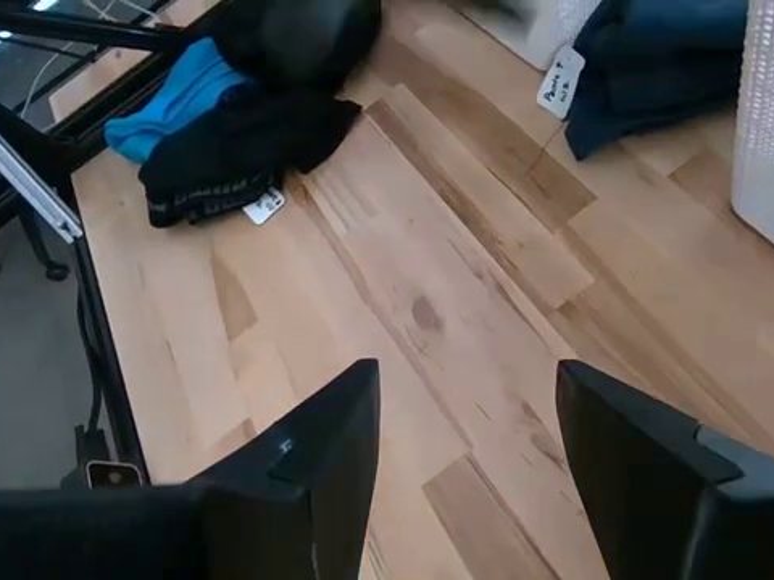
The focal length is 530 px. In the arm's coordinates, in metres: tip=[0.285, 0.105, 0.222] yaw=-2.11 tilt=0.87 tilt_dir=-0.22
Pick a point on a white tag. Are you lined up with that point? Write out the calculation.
White tag: pixel (263, 205)
Spot straight below the gripper: (587, 491)
Offset right in the image ≈ -0.264 m
Offset up in the image ≈ 0.262 m
Image right, in the arm's axes = (cos(yaw), sin(yaw)) = (cos(-2.11), sin(-2.11)) = (-0.513, -0.858)
Image up, in the arm's axes = (-sin(yaw), cos(yaw)) = (0.858, -0.513)
Move = offset right × image right + offset up × image up = -0.264 × (-0.513, -0.858) + 0.262 × (0.858, -0.513) = (0.360, 0.092) m
Target = tip + move = (0.285, 0.105) + (0.360, 0.092) = (0.645, 0.197) m
Length of the move = √(0.360² + 0.092²) = 0.372 m
Lined up (within 0.02 m)? 0.372 ≥ 0.02, so no
